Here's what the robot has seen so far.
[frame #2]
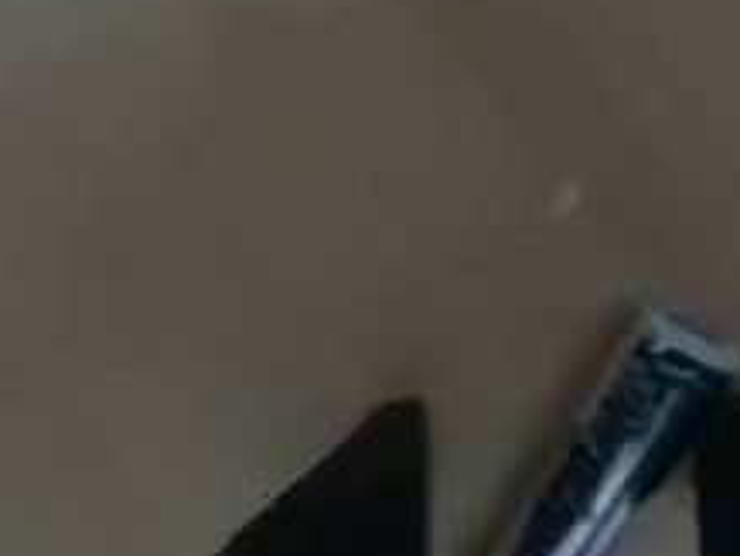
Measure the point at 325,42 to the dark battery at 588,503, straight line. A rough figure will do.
4 centimetres

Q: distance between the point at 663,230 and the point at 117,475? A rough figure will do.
5 centimetres

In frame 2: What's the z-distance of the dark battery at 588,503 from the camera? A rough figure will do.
10 centimetres

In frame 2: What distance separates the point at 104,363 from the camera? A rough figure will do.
9 centimetres

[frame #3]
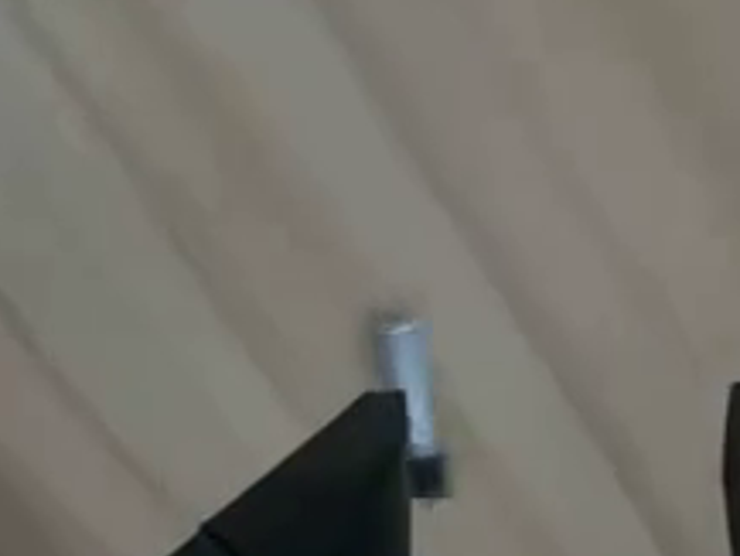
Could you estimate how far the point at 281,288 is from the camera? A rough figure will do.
26 centimetres

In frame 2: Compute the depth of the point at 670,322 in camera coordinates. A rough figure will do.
9 centimetres

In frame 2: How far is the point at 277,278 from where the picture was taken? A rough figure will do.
9 centimetres

